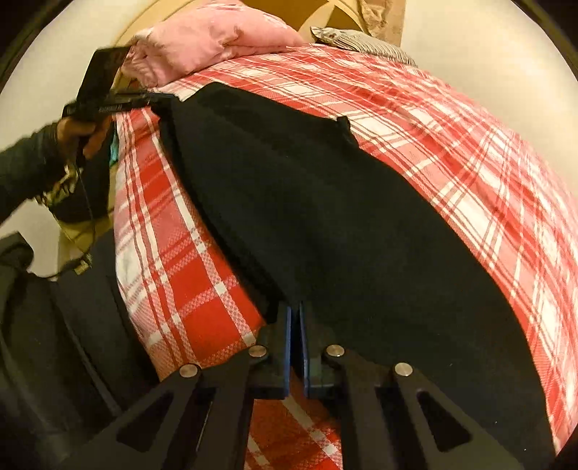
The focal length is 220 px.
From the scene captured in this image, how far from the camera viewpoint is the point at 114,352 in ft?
0.42

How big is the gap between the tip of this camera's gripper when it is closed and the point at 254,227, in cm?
6.0

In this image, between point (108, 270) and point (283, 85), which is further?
point (283, 85)

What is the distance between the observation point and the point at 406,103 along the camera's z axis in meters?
0.32

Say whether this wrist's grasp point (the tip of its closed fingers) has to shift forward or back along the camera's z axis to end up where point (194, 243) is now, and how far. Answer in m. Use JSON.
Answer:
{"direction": "forward", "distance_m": 0.029}

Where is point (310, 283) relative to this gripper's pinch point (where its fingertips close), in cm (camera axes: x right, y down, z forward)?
(1.1, -1.6, 0.1)

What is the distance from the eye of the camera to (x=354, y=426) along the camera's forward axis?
42 mm

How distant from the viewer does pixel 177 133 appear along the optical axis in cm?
18.7

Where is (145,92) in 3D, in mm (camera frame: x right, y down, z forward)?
(-224, -240, 222)

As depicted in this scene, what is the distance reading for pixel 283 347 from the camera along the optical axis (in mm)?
83

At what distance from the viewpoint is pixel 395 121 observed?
10.38 inches

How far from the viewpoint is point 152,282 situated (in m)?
0.15

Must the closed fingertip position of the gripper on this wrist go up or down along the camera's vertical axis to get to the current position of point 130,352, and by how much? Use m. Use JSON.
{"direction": "down", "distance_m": 0.050}

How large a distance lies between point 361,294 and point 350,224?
0.05m

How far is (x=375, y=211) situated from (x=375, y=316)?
0.07m

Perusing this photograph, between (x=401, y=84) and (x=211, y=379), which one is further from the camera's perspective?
(x=401, y=84)

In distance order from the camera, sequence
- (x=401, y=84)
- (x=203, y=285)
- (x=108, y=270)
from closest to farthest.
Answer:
(x=203, y=285)
(x=108, y=270)
(x=401, y=84)

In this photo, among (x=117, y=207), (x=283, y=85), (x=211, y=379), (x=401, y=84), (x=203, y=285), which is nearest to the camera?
(x=211, y=379)

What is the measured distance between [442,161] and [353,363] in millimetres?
277

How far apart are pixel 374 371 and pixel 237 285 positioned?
9.9 cm

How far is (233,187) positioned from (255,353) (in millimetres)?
125

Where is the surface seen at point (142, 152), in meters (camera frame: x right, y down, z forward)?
(-0.210, -0.136, 0.241)

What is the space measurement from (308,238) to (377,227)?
0.05 metres

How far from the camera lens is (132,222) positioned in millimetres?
184

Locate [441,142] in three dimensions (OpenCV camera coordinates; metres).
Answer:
(0.226, -0.159, 0.250)

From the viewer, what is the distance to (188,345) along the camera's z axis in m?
0.12

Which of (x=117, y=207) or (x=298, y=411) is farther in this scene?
(x=117, y=207)
